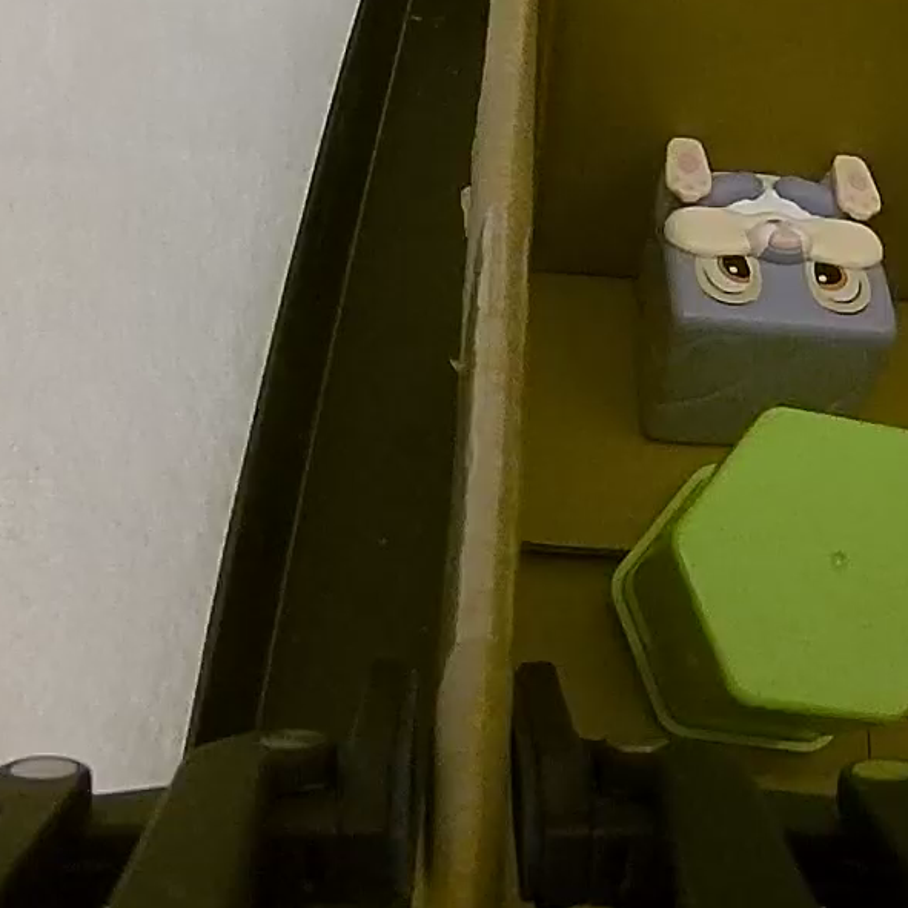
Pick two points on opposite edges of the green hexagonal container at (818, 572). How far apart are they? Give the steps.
Physical span ≈ 4.5 cm
Opposite edges: (738, 443), (854, 724)
Span in pixels = √((854 - 738)² + (724 - 443)²) = 304 px
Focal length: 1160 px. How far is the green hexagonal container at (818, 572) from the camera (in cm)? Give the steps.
Depth = focal length · physical span / span in pixels = 1160 · 4.5 / 304 = 17.2 cm
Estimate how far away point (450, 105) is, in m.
0.290
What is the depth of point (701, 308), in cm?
19.8
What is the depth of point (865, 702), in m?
0.155
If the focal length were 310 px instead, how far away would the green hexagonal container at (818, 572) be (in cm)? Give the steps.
Depth = focal length · physical span / span in pixels = 310 · 4.5 / 304 = 4.6 cm
